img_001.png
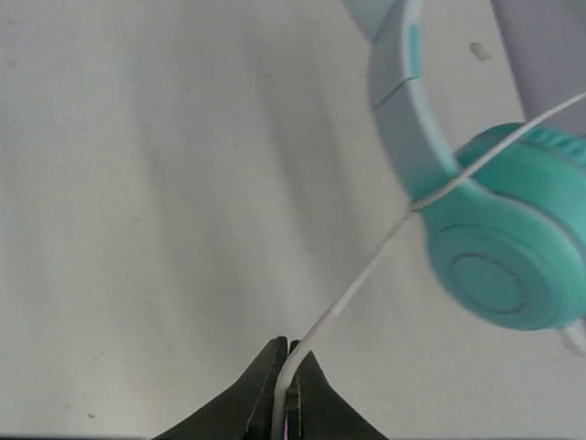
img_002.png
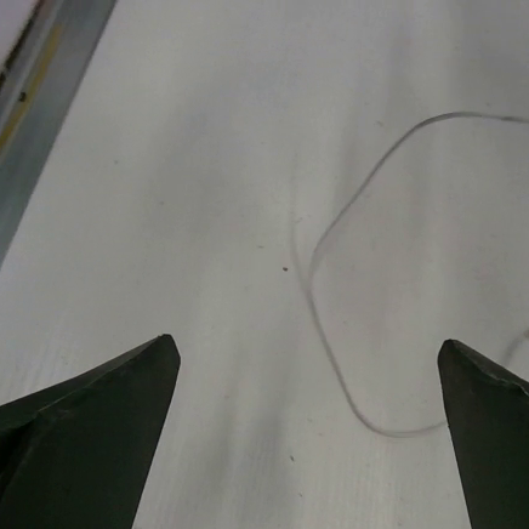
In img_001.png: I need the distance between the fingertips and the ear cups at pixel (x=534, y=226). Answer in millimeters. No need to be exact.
119

